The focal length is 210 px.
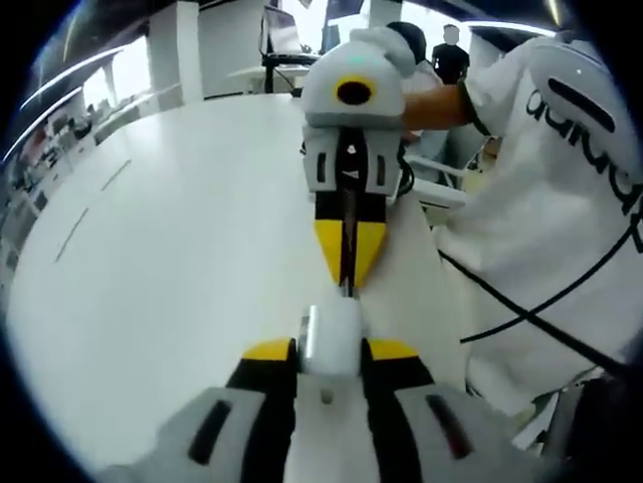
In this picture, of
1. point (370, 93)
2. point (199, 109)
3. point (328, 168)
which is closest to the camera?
point (370, 93)

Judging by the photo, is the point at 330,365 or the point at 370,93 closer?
the point at 330,365

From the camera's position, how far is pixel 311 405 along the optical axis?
0.105m

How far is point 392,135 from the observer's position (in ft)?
0.508

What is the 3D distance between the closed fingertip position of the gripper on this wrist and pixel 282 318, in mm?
35

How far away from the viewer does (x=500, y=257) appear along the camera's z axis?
183 millimetres

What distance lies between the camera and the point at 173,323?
0.417ft

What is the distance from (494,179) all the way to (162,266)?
0.396m

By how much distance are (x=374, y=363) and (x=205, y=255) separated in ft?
0.546

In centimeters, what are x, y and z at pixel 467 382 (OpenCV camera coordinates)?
(18.7, 18.8, 18.5)

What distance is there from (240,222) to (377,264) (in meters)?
0.137

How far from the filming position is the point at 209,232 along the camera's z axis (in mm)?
190

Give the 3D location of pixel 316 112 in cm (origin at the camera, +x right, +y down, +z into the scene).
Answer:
(-0.7, -9.5, 13.7)

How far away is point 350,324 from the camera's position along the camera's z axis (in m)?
0.107

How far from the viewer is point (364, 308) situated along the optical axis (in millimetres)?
154

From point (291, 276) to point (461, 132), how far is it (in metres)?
0.899

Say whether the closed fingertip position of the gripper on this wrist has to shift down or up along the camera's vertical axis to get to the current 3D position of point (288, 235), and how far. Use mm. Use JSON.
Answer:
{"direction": "up", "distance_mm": 54}

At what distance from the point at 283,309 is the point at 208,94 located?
5.439 m

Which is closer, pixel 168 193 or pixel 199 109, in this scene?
pixel 168 193

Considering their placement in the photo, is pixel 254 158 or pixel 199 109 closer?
pixel 254 158

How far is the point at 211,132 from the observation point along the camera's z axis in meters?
0.364

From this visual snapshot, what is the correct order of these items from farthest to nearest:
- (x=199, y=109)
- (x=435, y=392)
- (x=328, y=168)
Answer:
(x=199, y=109)
(x=328, y=168)
(x=435, y=392)

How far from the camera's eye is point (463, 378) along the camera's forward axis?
11.4cm

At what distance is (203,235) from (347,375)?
7.06 inches

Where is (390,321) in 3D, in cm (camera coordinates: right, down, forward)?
(4.9, 6.1, 14.8)

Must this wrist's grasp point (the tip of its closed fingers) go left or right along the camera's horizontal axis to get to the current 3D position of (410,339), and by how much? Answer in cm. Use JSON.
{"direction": "right", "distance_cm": 6.6}

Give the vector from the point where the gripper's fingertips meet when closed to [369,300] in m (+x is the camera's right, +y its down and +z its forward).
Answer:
(0.036, -0.004, 0.034)
